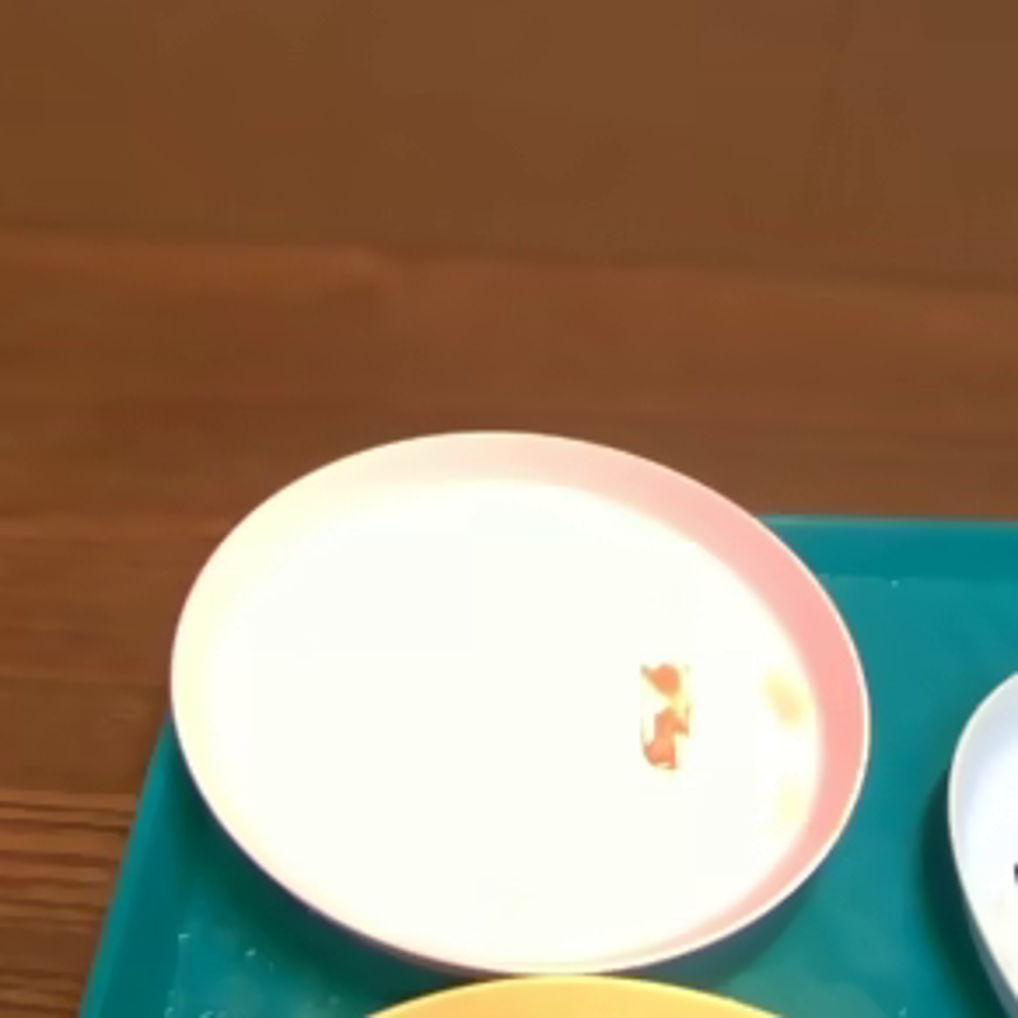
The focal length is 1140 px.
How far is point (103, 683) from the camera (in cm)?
33.3
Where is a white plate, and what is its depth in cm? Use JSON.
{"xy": [536, 820], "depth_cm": 29.0}
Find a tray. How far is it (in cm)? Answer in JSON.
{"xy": [967, 596], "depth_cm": 38.5}
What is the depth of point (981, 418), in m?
0.492
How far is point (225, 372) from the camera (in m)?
0.490
